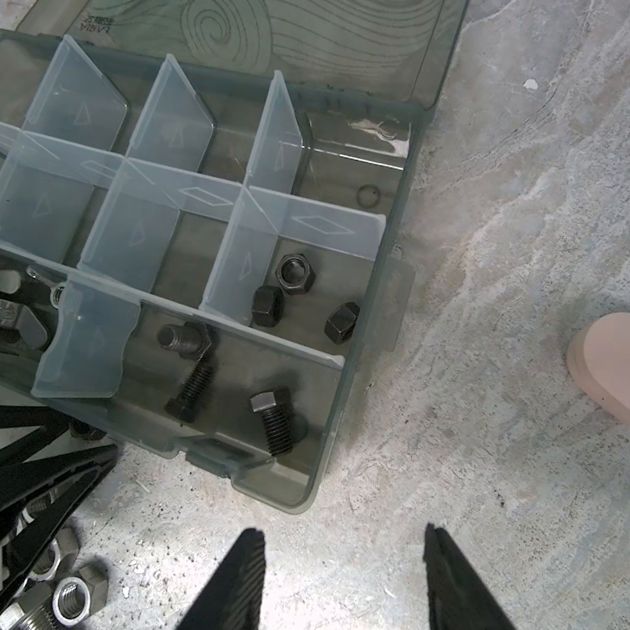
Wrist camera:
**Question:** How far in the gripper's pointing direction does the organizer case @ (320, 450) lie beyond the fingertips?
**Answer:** Roughly 68 mm ahead of the tips.

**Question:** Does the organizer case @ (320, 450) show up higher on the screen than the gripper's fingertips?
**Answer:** Yes.

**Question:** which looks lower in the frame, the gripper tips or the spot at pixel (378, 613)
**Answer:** In the frame, the spot at pixel (378, 613) appears lower than the gripper tips.

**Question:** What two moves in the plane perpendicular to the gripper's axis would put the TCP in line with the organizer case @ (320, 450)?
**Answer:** It's 7 mm left and 34 mm down.

